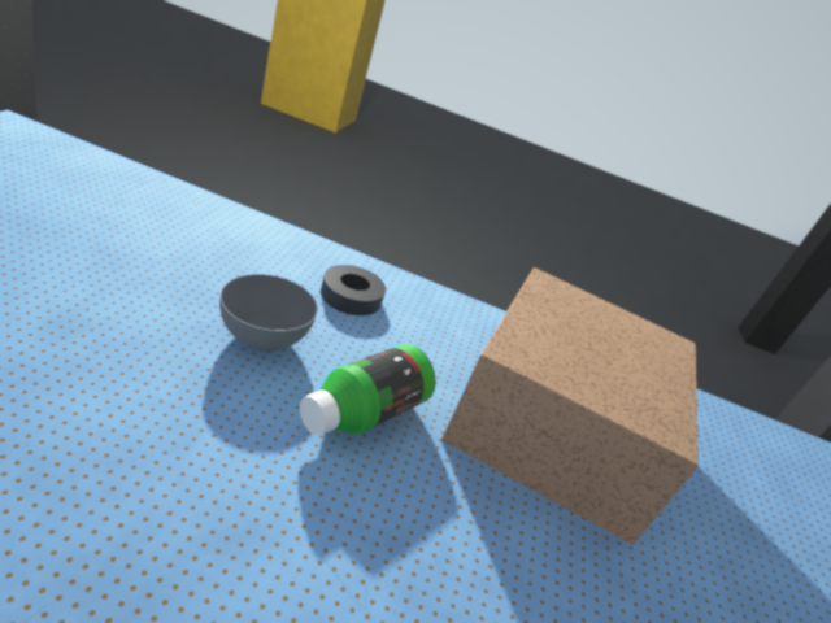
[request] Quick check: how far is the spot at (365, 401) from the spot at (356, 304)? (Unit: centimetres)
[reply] 17.2 cm
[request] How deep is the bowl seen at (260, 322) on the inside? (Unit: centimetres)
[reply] 3.5 cm
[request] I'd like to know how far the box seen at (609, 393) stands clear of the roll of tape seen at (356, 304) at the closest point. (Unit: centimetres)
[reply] 12.3 cm
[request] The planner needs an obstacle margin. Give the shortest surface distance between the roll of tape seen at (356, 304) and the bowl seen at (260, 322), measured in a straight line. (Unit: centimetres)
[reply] 5.3 cm
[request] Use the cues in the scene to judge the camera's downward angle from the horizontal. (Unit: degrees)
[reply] 32 degrees
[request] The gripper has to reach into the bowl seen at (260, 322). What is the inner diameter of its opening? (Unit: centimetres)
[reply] 7.9 cm
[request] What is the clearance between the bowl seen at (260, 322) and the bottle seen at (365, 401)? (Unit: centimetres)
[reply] 4.9 cm
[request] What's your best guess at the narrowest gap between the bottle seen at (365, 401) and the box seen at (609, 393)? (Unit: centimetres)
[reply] 2.3 cm
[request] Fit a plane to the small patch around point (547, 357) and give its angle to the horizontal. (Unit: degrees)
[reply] 0 degrees
